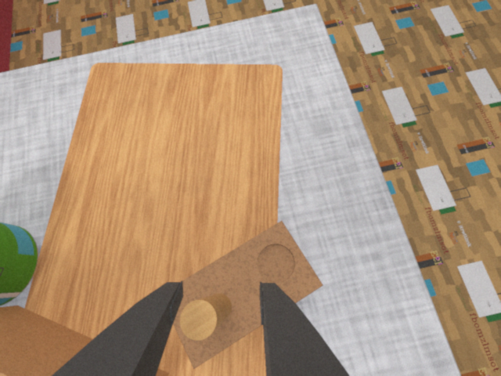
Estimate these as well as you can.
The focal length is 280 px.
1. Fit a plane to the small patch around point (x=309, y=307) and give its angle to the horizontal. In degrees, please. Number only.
0
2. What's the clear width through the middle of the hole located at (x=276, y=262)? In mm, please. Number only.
25
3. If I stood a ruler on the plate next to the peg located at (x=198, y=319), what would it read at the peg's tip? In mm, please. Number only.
58
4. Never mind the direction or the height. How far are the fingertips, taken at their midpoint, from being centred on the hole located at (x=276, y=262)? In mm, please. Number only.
28
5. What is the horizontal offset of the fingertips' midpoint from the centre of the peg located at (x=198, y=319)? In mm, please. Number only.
20
